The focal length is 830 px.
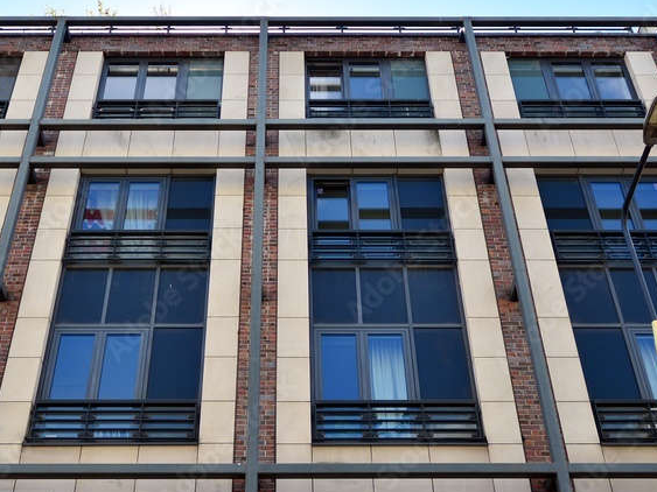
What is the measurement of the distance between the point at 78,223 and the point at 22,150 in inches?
77.0

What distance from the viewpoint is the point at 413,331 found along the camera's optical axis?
14564 millimetres

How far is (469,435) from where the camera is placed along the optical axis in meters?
13.3

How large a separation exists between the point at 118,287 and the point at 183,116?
443cm

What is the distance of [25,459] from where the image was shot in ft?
41.3

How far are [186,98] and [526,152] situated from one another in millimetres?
7268

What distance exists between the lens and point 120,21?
60.7 feet

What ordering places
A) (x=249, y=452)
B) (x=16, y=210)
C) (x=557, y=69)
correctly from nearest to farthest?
(x=249, y=452), (x=16, y=210), (x=557, y=69)

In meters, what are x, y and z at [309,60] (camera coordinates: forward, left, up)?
(18.67, 0.42, 4.20)

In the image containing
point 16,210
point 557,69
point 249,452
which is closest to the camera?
point 249,452

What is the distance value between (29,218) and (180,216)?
282cm

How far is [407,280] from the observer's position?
50.1ft

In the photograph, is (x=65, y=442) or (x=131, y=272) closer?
(x=65, y=442)

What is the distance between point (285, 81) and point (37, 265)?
666 cm

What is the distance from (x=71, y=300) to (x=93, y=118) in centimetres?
446

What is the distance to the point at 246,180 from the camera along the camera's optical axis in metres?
16.2

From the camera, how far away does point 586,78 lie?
18750 mm

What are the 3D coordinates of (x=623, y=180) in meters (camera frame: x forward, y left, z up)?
(16.98, -5.90, 1.32)

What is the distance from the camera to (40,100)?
662 inches

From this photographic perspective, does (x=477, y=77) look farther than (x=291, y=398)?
Yes

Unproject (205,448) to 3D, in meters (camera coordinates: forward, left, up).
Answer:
(12.77, 1.89, -3.11)

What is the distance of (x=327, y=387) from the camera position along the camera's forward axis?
45.5 ft

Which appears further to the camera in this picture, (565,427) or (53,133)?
(53,133)
